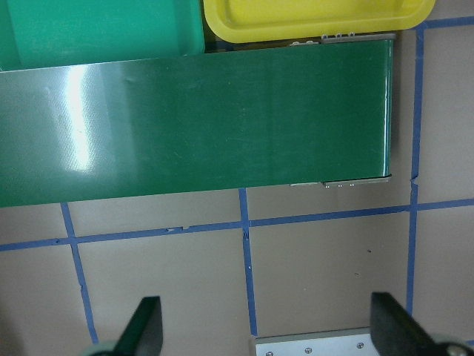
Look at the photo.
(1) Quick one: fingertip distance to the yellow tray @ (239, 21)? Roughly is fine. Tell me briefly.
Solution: The fingertips are 0.35 meters from the yellow tray @ (239, 21).
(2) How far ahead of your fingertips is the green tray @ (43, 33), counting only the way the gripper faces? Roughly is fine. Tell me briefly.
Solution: Roughly 0.28 meters ahead of the tips.
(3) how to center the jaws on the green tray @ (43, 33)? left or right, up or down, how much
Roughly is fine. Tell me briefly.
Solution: That's 0.25 meters to the left and 0.20 meters up.
